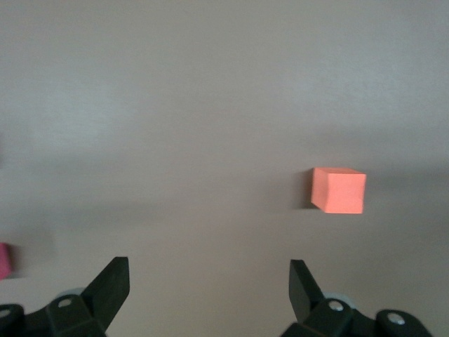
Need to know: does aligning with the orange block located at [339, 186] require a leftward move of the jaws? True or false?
false
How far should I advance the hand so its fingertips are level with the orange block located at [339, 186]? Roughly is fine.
about 0.24 m
